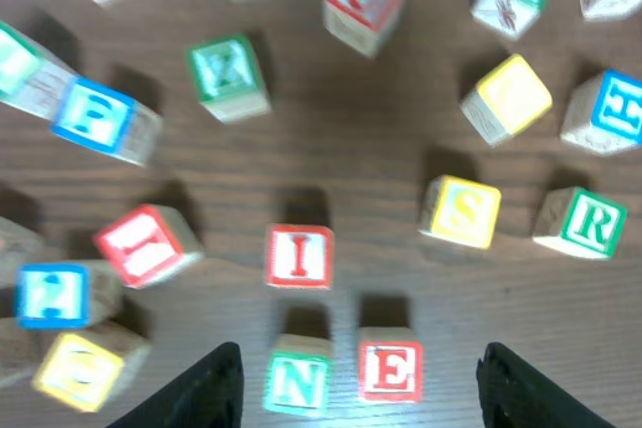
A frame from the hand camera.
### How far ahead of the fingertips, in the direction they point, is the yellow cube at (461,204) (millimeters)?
114 millimeters ahead.

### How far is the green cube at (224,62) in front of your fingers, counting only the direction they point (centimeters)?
About 13.9 centimeters along the axis.

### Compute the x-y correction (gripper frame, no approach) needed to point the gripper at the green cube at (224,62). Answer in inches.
To line the gripper up with the green cube at (224,62) in its own frame, it should move 2.5 inches to the left and 2.2 inches up.

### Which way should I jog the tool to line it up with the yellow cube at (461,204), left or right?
Right for the yellow cube at (461,204).

